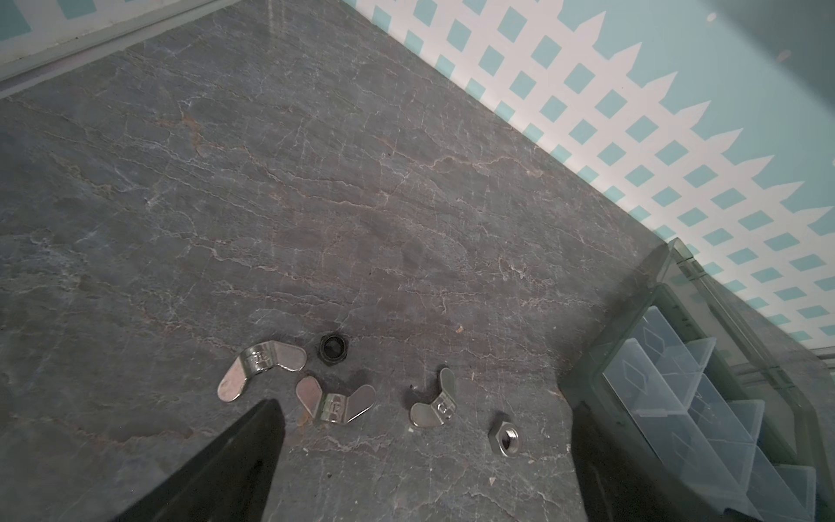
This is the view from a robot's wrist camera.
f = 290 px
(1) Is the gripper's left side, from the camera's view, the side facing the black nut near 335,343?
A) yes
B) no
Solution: A)
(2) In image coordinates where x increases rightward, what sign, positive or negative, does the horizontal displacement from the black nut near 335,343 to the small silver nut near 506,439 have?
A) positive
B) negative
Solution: A)
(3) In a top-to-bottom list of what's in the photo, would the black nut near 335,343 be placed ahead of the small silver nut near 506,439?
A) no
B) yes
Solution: B)
